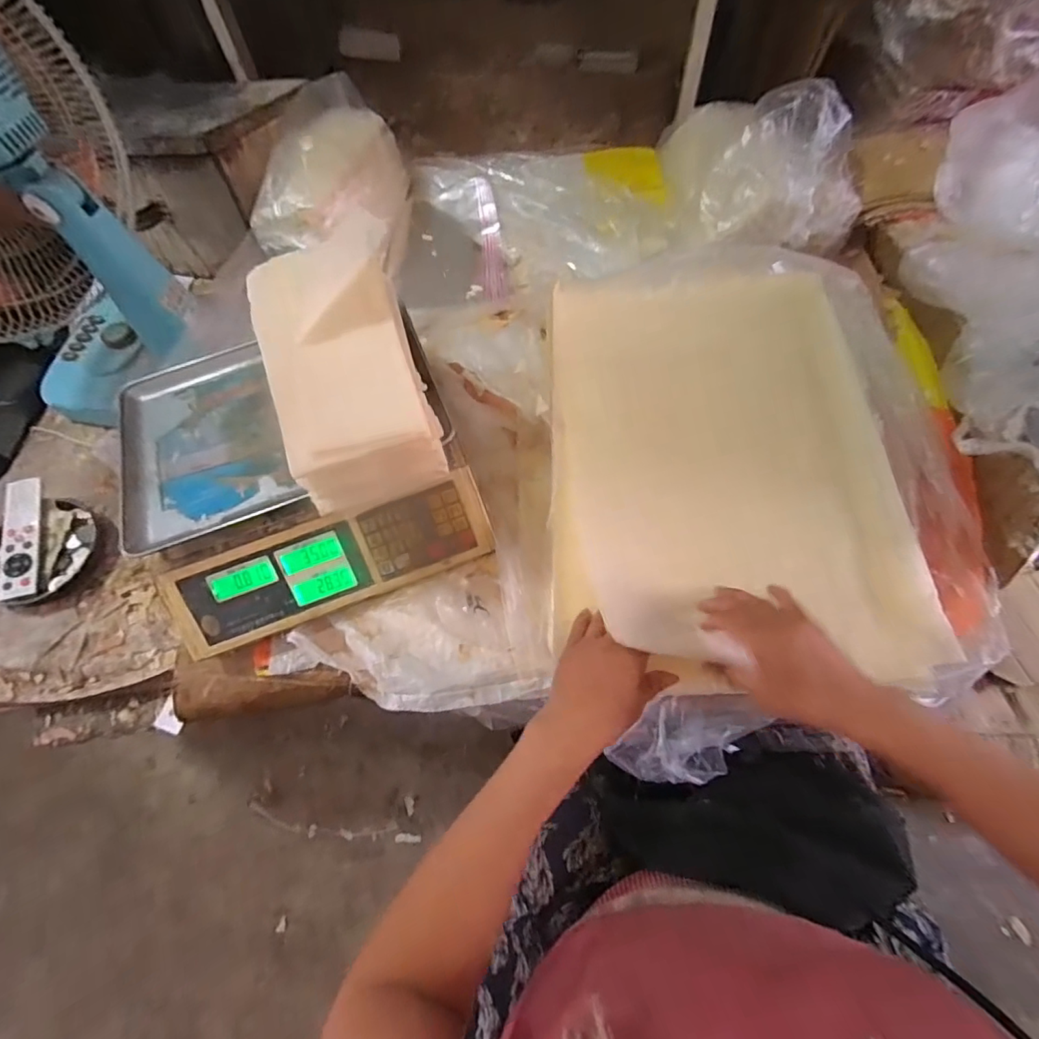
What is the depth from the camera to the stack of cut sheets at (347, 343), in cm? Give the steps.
Edge pixels: (343, 217), (415, 493)
Physical size across the view ~ 26.9 cm
Size in the image = sqrt((415 - 343)**2 + (493 - 217)**2) = 285 px
Focal length ~ 510 px
Distance = focal length * physical size / size in the image = 510 * 26.9 / 285 = 48.1 cm
